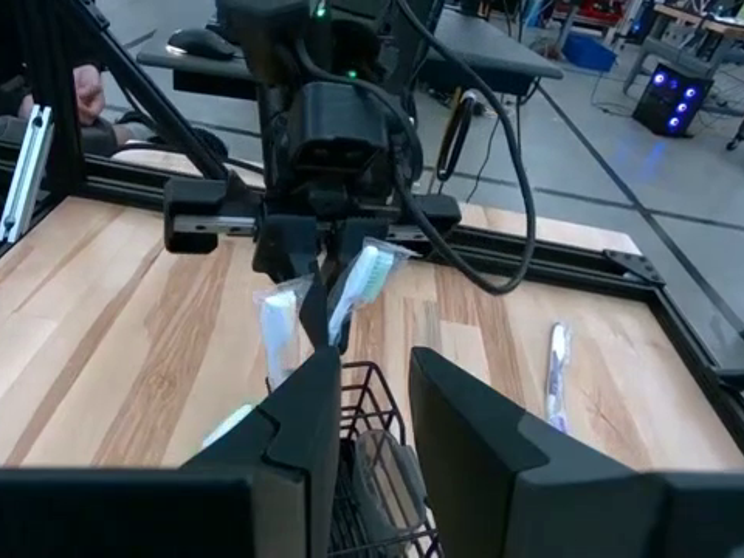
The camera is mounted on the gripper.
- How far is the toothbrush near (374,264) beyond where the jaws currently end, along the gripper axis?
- approx. 5.5 in
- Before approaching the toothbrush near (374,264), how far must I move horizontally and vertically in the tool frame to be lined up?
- 0.5 in to the right; 0.9 in down
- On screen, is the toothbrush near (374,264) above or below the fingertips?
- above
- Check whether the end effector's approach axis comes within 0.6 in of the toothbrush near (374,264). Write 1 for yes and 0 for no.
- 0
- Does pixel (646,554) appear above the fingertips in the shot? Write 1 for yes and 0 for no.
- 0
